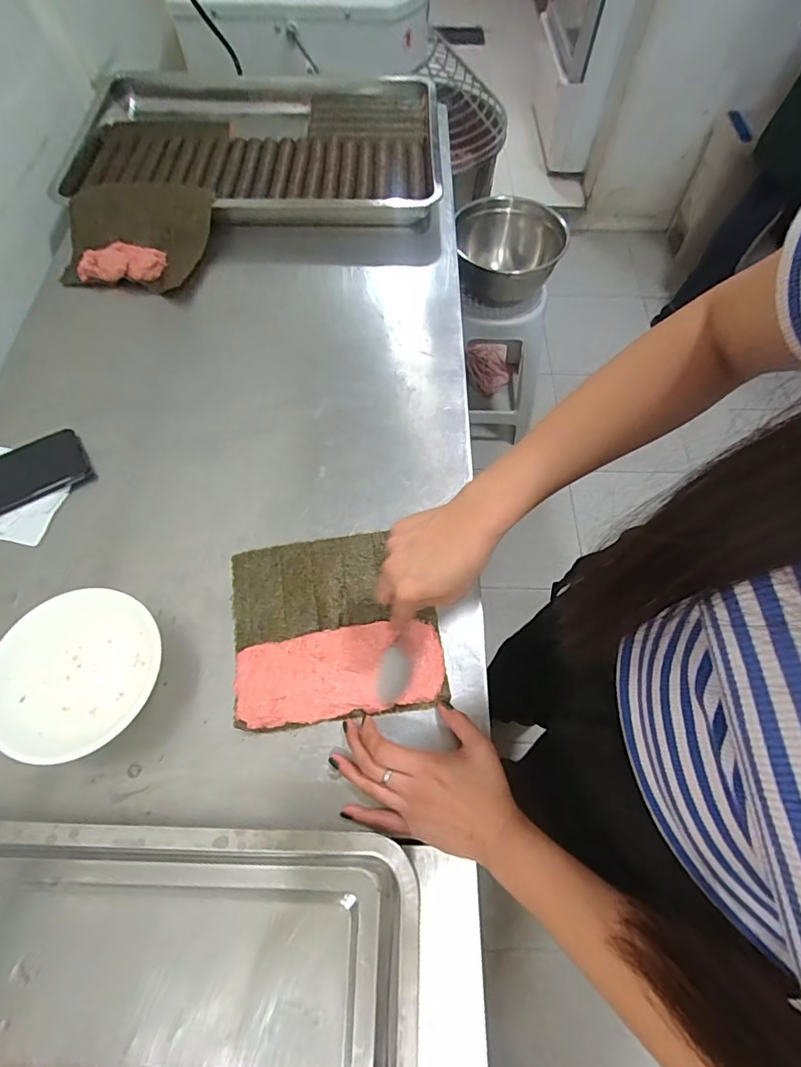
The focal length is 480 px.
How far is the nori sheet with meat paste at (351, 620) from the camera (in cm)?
47.9
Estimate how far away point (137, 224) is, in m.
0.69
